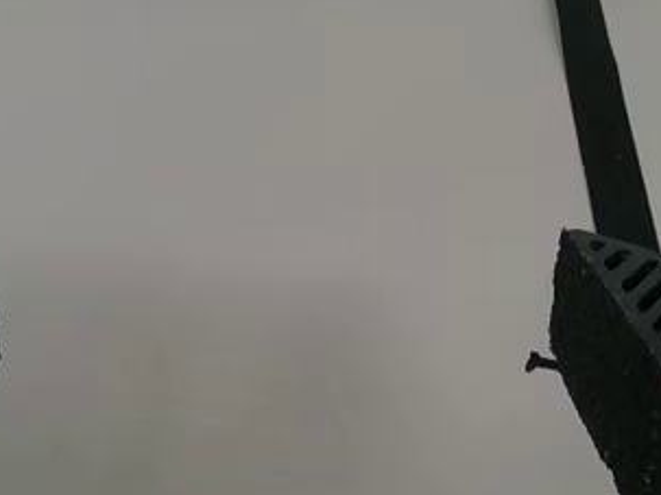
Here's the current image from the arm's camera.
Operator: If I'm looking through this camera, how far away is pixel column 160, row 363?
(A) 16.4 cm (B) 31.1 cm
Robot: B
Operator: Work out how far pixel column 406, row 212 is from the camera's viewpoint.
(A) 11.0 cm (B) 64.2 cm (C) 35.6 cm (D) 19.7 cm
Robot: C
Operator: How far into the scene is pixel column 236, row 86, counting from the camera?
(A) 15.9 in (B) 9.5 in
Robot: A
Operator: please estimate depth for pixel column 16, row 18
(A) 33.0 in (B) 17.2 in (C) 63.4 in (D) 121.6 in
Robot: B
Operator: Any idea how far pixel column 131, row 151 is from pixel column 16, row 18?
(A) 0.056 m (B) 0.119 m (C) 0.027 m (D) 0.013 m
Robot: B
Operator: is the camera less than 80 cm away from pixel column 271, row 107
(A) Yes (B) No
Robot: A
